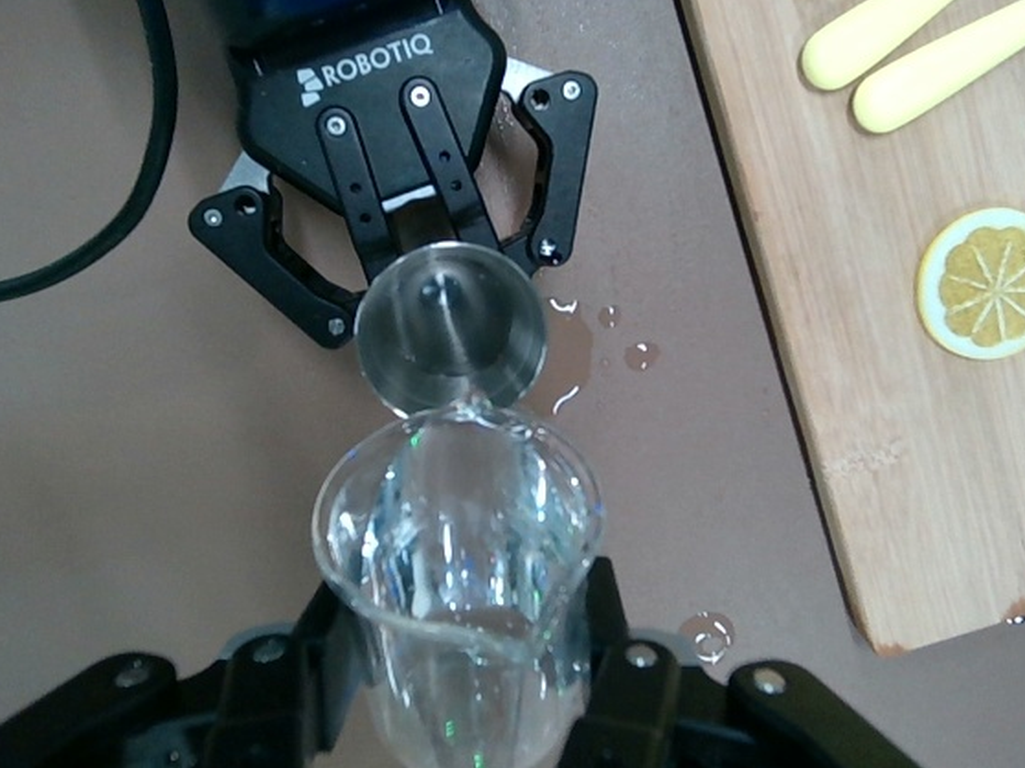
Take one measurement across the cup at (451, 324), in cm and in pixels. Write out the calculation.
True size ~ 4.5 cm
Edge pixels: (354, 332), (545, 318)
Apparent size = sqrt((545 - 354)**2 + (332 - 318)**2) = 192 px
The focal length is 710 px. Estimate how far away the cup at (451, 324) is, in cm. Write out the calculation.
Distance = focal length * true size / apparent size = 710 * 4.5 / 192 = 16.6 cm
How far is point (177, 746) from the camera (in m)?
0.10
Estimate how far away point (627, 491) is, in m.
0.31
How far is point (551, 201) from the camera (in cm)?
19.2
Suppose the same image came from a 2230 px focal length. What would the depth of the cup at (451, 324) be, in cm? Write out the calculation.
Distance = focal length * true size / apparent size = 2230 * 4.5 / 192 = 52.3 cm
